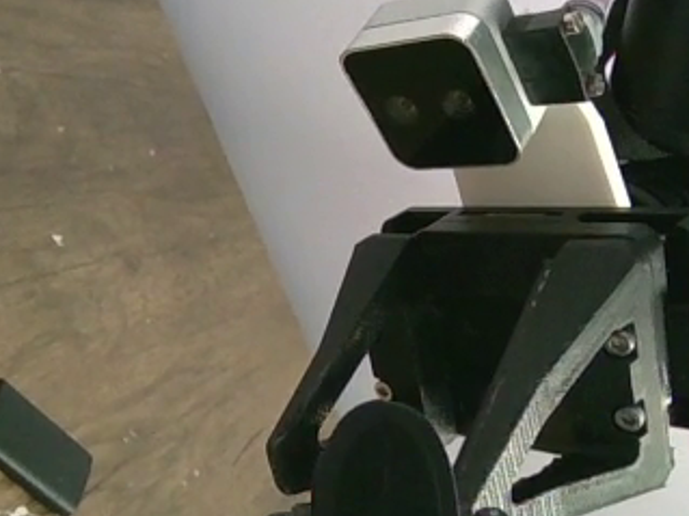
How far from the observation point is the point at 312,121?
82.8 centimetres

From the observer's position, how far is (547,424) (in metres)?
0.217

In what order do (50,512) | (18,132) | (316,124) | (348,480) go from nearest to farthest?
(348,480), (50,512), (18,132), (316,124)

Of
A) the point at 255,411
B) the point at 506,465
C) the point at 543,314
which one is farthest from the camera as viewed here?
the point at 255,411

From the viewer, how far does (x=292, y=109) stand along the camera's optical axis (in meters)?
0.830

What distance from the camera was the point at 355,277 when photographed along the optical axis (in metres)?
0.237

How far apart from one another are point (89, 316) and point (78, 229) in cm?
5.8

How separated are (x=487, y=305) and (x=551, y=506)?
68mm

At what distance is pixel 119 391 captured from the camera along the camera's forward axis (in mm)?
489

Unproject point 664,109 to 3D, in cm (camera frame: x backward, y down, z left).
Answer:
(-25.8, -4.6, -9.9)

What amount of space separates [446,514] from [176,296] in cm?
53.4

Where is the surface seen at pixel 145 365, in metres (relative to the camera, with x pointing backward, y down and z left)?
(-0.526, 0.066, 0.122)

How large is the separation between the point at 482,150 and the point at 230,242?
52.1 centimetres

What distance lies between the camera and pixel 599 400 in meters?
0.205

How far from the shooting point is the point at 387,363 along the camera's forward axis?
0.242m

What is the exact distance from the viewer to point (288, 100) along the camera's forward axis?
830 mm

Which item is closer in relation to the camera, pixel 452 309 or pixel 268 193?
pixel 452 309

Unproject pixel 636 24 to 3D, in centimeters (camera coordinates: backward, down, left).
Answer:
(-25.9, -7.3, -9.1)

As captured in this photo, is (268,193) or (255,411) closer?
(255,411)

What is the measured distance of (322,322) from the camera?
0.858 m

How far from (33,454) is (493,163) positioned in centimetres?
27.8

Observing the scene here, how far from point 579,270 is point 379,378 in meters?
0.075

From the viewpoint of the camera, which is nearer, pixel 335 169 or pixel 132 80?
pixel 132 80
